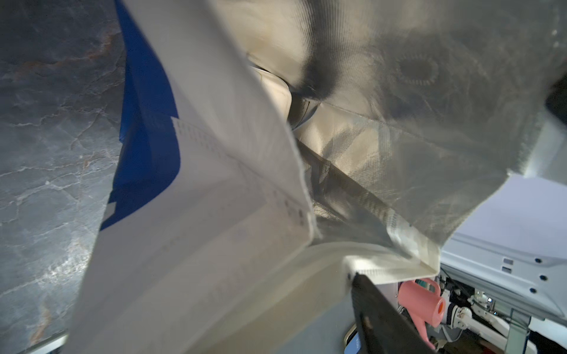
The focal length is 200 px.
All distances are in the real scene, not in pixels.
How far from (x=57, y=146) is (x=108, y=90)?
7.0 centimetres

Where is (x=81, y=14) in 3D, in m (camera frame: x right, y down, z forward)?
(-0.200, -0.146, 0.194)

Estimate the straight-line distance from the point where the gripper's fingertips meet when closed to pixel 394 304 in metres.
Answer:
0.862

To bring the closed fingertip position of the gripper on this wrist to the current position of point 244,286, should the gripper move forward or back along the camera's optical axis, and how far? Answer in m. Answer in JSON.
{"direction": "back", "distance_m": 0.032}

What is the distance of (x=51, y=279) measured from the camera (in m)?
0.204

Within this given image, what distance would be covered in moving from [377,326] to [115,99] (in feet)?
0.955

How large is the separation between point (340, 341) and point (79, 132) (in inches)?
26.91

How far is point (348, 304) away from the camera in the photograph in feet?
1.784

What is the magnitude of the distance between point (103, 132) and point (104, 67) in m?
0.063

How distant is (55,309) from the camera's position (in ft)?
0.684

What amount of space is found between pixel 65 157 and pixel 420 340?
11.96 inches

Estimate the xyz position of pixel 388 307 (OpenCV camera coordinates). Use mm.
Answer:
(37, 46, 73)

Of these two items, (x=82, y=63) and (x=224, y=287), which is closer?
(x=224, y=287)

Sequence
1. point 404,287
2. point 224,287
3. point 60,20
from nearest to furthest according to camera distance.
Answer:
point 224,287, point 60,20, point 404,287

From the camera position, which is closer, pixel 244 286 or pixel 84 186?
pixel 244 286

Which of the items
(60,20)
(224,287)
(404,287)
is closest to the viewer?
(224,287)

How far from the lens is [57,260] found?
20.5 centimetres

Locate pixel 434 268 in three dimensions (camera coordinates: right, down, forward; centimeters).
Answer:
(10.2, 6.1, 13.7)

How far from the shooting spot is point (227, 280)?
0.211 ft

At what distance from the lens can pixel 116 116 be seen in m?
0.218

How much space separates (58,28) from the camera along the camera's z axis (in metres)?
0.187

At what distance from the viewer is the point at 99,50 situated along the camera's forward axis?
0.670 ft

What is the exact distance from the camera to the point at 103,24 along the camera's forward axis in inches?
8.03

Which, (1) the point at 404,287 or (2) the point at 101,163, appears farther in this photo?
(1) the point at 404,287

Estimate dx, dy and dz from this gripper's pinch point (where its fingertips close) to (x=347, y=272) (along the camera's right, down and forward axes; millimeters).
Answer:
(24, -15, -19)

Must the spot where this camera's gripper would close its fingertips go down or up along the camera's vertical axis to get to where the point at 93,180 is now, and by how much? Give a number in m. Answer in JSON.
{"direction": "up", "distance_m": 0.045}
